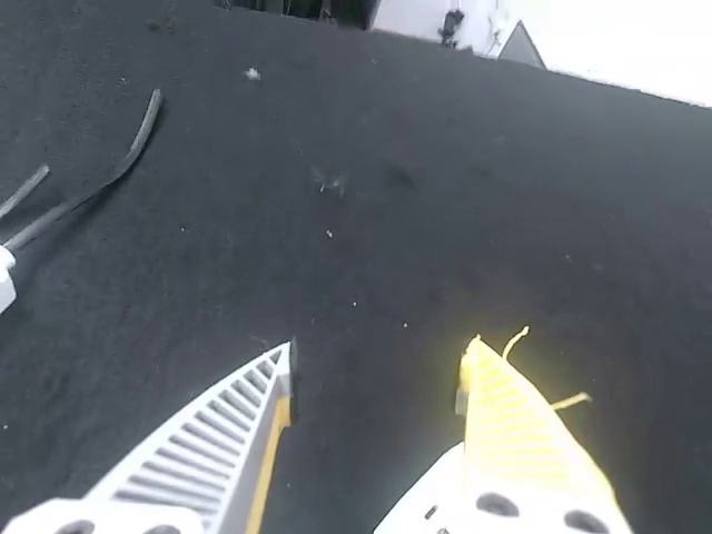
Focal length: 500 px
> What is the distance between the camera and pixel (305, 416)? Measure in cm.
Roughly 20.5 centimetres.
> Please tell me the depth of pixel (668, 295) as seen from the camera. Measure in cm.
Roughly 29.5 centimetres.
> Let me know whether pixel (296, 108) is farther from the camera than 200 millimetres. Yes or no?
Yes.
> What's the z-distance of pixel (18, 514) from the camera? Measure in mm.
Roughly 163 millimetres.
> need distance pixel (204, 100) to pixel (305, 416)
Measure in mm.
Roughly 191 millimetres.
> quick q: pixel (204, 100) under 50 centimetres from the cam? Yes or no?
Yes.
